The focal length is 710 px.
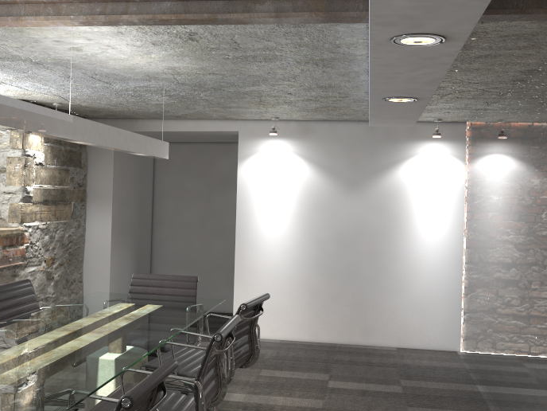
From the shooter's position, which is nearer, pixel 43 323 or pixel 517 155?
pixel 43 323

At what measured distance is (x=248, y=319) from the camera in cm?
376

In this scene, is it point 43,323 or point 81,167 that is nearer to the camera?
point 43,323

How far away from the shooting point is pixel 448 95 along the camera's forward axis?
199 inches

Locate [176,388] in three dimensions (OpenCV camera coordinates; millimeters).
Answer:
(-629, 1185, 4589)

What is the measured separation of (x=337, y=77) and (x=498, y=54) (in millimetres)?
1084

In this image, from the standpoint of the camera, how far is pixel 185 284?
4804 millimetres

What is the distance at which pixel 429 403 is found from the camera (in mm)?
4957

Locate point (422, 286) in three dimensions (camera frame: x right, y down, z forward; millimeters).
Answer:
(1409, 762, 6746)

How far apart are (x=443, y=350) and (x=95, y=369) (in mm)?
4674

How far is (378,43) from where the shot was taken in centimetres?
279

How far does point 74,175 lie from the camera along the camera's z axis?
6857mm

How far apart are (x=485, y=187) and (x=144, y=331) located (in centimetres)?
314

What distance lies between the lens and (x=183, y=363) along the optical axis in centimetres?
393

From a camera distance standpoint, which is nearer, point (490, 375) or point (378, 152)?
point (490, 375)

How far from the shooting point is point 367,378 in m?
5.57

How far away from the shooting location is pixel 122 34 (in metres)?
3.35

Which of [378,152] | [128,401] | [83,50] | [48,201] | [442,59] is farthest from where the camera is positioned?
[378,152]

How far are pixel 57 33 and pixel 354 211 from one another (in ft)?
13.2

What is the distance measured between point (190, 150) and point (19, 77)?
380 cm

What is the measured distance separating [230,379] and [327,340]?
3.29 meters

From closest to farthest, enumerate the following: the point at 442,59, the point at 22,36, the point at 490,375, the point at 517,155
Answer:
the point at 442,59 < the point at 22,36 < the point at 517,155 < the point at 490,375

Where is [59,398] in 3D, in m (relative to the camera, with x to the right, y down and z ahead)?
(-0.71, 0.64, 2.32)
